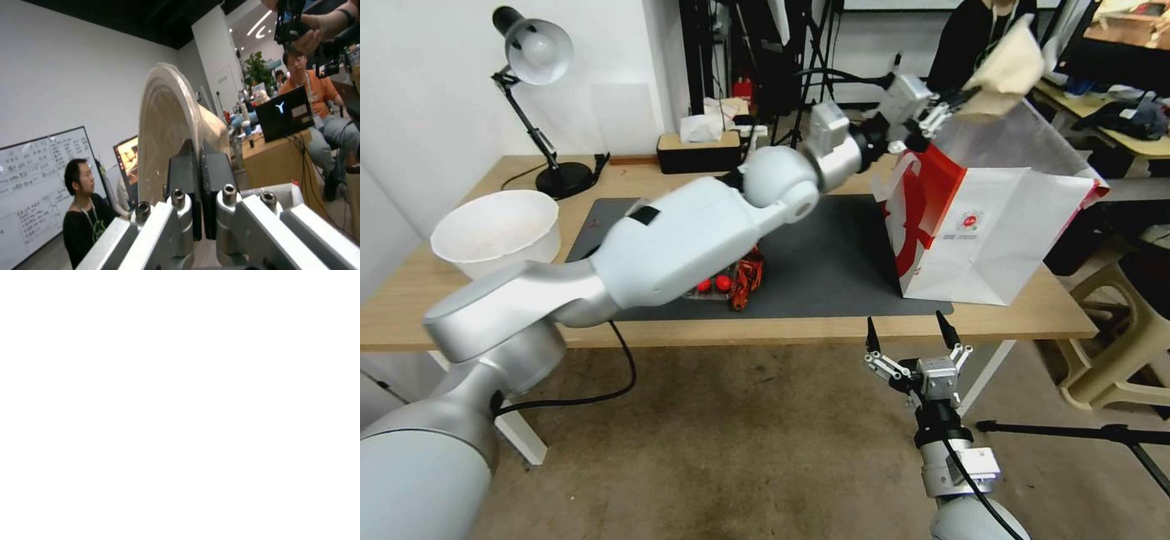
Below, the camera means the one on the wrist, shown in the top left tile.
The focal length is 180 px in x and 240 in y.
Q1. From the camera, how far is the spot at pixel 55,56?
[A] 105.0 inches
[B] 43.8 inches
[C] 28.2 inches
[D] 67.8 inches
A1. [A]

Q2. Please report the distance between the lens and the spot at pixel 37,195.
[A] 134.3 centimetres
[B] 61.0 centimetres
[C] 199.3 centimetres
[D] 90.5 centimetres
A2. [C]

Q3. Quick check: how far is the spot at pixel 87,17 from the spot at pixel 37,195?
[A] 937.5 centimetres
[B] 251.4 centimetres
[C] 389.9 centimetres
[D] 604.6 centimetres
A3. [B]

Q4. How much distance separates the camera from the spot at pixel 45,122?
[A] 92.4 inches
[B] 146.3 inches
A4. [A]

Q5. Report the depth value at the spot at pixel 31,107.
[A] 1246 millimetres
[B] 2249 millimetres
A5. [B]

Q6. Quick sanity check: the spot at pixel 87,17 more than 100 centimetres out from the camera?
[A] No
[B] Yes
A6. [B]

